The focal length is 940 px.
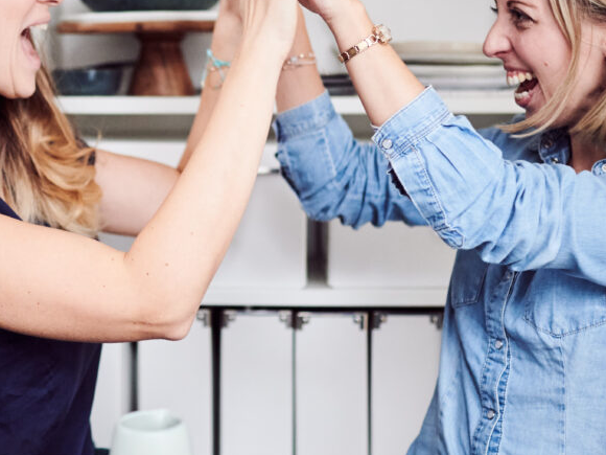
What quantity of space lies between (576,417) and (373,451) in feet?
2.32

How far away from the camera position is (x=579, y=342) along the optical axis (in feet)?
3.93

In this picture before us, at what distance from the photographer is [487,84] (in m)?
1.76

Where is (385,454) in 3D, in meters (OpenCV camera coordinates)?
(0.15, 0.43, 1.86)

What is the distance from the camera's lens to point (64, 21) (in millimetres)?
1717

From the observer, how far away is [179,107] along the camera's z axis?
1760 millimetres

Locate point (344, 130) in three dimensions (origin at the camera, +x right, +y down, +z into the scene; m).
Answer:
(0.06, -0.14, 1.40)

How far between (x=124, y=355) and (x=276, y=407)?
1.00 ft

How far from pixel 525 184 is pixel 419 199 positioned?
122 millimetres

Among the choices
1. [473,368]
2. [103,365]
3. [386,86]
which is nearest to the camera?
[386,86]

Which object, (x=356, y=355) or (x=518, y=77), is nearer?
(x=518, y=77)

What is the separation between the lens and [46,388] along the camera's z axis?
3.89 feet

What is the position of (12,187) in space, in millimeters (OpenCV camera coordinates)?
(-413, -55, 1308)

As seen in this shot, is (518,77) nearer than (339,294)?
Yes

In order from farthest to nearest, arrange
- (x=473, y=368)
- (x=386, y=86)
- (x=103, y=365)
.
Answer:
1. (x=103, y=365)
2. (x=473, y=368)
3. (x=386, y=86)

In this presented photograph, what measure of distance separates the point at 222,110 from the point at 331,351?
90 centimetres

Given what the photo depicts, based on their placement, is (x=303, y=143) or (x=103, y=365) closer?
(x=303, y=143)

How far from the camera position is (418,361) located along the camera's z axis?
6.07 feet

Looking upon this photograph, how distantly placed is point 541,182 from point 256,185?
76 centimetres

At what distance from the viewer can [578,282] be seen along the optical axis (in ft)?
3.95

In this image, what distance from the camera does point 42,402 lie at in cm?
118

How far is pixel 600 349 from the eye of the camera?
1.20m

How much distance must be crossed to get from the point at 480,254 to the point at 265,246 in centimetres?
67
